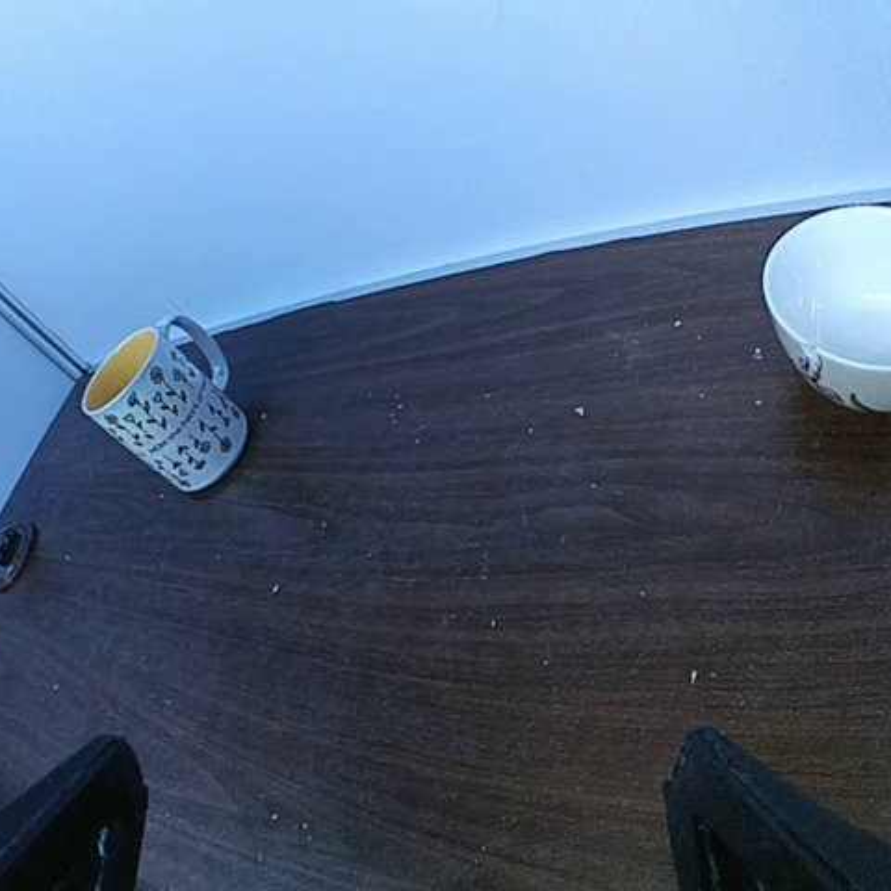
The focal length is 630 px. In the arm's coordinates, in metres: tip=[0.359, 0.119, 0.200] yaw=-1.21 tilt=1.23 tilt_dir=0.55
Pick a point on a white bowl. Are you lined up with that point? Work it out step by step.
White bowl: pixel (871, 288)
Where the gripper would land if lowered vertically: (625, 850)
Error right in the image ≈ 0.211 m
Error up in the image ≈ 0.223 m
Image right, in the arm's axes = (cos(yaw), sin(yaw)) = (cos(-1.21), sin(-1.21)) = (0.353, -0.936)
Image up, in the arm's axes = (-sin(yaw), cos(yaw)) = (0.936, 0.353)
Move = error right × image right + error up × image up = 0.211 × (0.353, -0.936) + 0.223 × (0.936, 0.353) = (0.283, -0.119) m
New position = tip + move = (0.359, 0.119) + (0.283, -0.119) = (0.642, 0.000) m
Distance to move = √(0.283² + (-0.119)²) = 0.307 m
Lined up (within 0.02 m)? 0.307 ≥ 0.02, so no
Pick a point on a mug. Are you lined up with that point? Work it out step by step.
Mug: pixel (173, 416)
Where the gripper would land if lowered vertically: (625, 850)
Error right in the image ≈ -0.251 m
Error up in the image ≈ 0.309 m
Image right, in the arm's axes = (cos(yaw), sin(yaw)) = (cos(-1.21), sin(-1.21)) = (0.353, -0.936)
Image up, in the arm's axes = (-sin(yaw), cos(yaw)) = (0.936, 0.353)
Move = error right × image right + error up × image up = -0.251 × (0.353, -0.936) + 0.309 × (0.936, 0.353) = (0.201, 0.344) m
New position = tip + move = (0.359, 0.119) + (0.201, 0.344) = (0.560, 0.463) m
Distance to move = √(0.201² + 0.344²) = 0.398 m
Lined up (within 0.02 m)? 0.398 ≥ 0.02, so no
